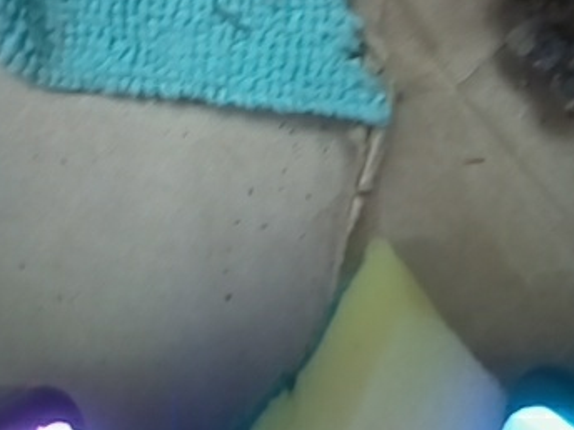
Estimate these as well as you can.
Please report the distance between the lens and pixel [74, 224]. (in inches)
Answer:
Roughly 3.6 in from the viewpoint.
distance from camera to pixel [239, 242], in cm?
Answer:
Roughly 9.4 cm from the viewpoint.
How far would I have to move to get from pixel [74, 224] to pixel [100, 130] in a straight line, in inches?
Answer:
My estimate is 0.6 in.
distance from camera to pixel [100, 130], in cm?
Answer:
Depth: 9.1 cm.
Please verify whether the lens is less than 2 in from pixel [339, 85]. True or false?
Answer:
False
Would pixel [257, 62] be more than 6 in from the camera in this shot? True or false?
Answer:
False
